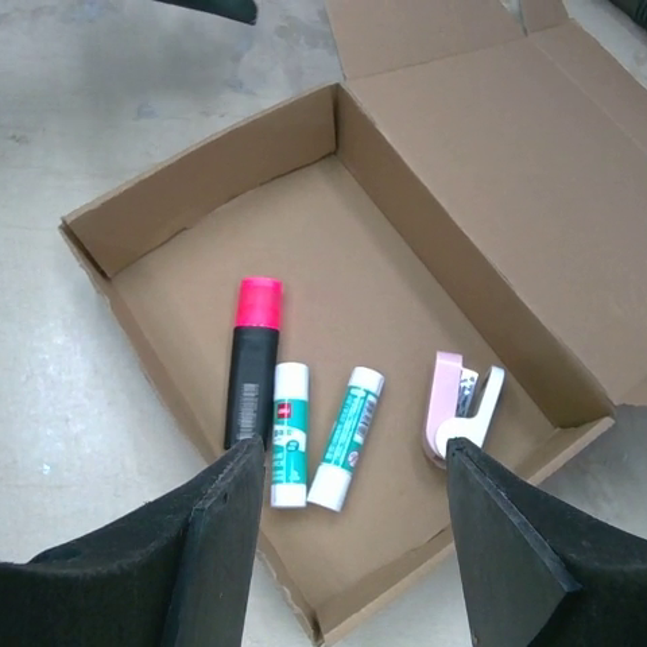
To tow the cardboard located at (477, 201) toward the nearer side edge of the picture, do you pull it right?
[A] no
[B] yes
B
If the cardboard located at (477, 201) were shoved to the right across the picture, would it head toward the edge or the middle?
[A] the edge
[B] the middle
A
